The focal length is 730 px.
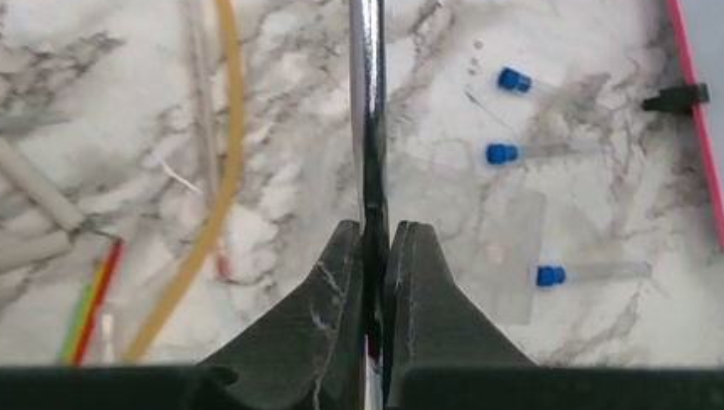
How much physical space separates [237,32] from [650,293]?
1.005 feet

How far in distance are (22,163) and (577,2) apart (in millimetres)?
351

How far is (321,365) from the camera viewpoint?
3.13 inches

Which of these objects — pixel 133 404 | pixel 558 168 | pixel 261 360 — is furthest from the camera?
pixel 558 168

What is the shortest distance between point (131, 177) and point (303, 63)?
0.363 ft

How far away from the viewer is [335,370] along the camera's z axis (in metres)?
0.078

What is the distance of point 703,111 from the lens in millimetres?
463

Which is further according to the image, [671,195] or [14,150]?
[671,195]

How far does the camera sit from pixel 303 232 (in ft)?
1.307

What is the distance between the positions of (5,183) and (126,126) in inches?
2.37

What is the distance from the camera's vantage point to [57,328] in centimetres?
35.5

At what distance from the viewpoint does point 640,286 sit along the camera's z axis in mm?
466

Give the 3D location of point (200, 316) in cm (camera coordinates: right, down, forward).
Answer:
(-7.9, 5.5, 37.6)

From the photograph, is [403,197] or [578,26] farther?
[578,26]

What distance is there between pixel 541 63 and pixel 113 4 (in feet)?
0.850

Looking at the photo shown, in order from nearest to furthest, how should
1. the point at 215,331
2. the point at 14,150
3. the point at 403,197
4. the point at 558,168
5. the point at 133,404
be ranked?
the point at 133,404, the point at 14,150, the point at 215,331, the point at 403,197, the point at 558,168

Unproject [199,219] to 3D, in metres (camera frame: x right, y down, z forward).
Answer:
(-0.082, 0.007, 0.381)

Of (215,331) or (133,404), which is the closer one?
(133,404)

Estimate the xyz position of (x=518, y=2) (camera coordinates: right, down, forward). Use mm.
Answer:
(103, -133, 463)

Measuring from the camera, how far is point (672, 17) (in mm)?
473

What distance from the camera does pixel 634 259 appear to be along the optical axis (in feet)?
1.531

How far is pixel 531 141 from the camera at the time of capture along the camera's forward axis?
452 mm

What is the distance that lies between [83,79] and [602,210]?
31.6 centimetres
